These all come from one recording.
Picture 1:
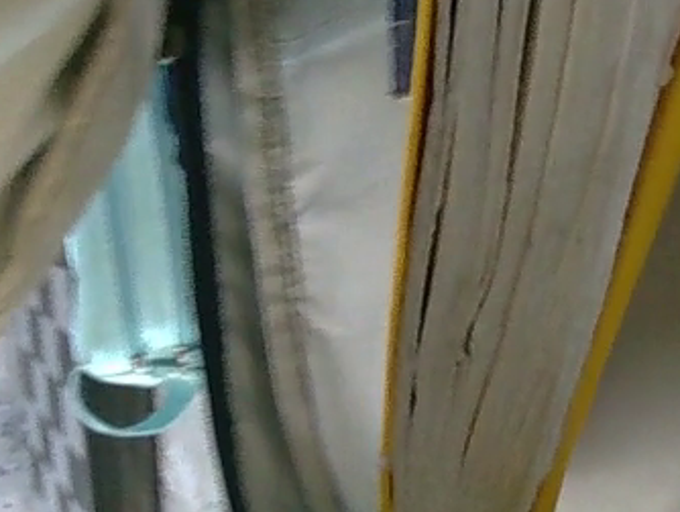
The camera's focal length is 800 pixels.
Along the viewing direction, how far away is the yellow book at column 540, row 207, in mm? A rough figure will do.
~58 millimetres

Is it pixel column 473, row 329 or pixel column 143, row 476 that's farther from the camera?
pixel column 143, row 476

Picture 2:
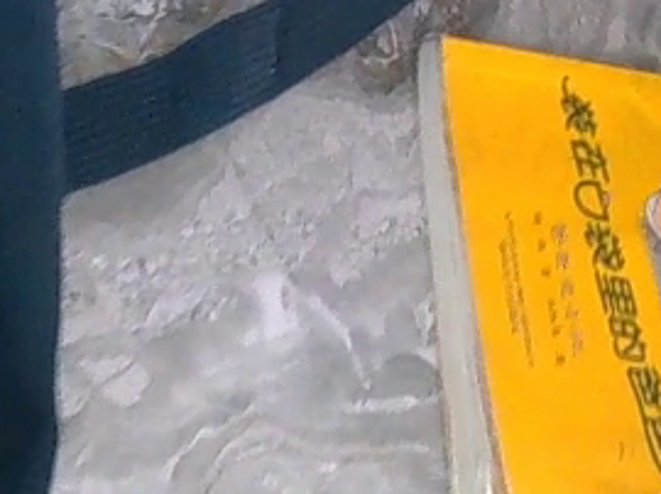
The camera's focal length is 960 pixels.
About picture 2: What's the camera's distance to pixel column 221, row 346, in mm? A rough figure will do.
~242 millimetres

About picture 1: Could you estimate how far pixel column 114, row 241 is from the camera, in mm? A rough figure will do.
~357 millimetres

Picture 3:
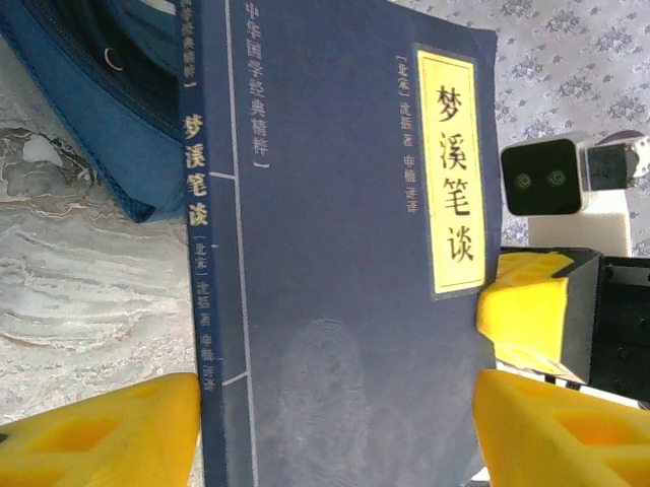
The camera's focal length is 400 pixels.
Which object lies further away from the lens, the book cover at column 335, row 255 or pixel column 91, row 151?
pixel column 91, row 151

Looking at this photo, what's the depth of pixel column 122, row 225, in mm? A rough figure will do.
~280 millimetres

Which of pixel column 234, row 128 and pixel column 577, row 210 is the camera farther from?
pixel column 577, row 210

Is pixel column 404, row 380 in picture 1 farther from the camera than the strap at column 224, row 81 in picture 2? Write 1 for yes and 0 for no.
0

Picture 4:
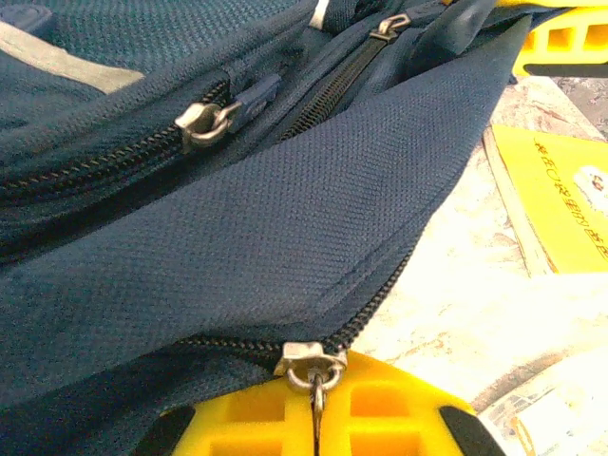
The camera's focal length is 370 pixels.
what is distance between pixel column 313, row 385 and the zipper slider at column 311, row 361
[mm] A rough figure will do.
~6 millimetres

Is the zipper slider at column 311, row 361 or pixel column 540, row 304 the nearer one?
the zipper slider at column 311, row 361

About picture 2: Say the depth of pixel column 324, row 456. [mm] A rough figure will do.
~253 millimetres

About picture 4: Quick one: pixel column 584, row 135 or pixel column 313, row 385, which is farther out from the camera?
pixel column 584, row 135

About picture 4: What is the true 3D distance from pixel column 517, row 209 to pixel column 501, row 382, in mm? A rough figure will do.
~145 millimetres

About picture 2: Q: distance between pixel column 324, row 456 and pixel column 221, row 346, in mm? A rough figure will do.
~41 millimetres

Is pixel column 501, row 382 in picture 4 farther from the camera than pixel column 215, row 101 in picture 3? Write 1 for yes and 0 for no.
1

